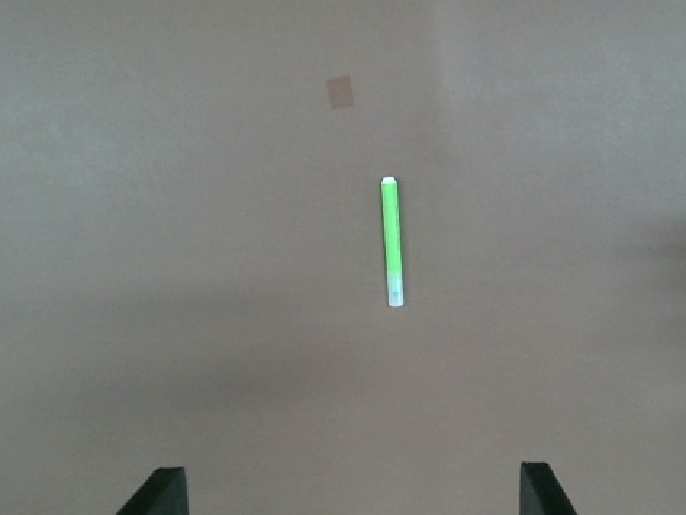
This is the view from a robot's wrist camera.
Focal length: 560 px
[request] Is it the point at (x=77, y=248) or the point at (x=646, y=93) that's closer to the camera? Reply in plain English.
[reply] From the camera's viewpoint, the closer of the point at (x=77, y=248) and the point at (x=646, y=93) is the point at (x=646, y=93).
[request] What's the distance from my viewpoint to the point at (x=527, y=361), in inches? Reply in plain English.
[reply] Looking through the camera, the point at (x=527, y=361) is about 22.9 inches away.
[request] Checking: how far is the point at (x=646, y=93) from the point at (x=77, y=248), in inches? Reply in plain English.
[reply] The distance of the point at (x=646, y=93) from the point at (x=77, y=248) is about 23.9 inches.
